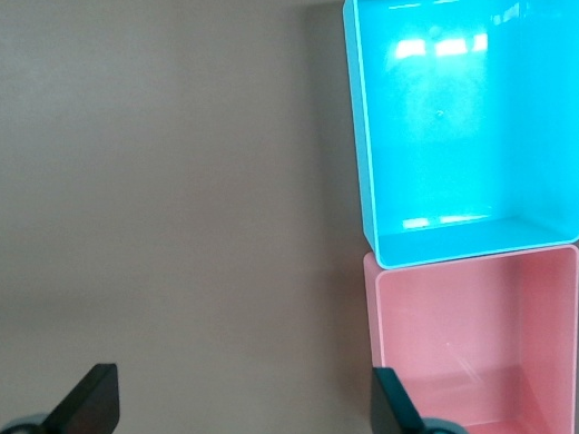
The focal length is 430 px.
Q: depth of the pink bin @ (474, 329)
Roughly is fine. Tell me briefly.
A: Close to 617 mm.
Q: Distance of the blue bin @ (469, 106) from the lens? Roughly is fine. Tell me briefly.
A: Depth: 555 mm.
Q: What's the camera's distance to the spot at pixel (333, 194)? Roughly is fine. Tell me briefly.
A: Estimated at 564 mm.
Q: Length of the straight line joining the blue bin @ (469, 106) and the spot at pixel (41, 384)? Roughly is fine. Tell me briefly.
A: approx 693 mm
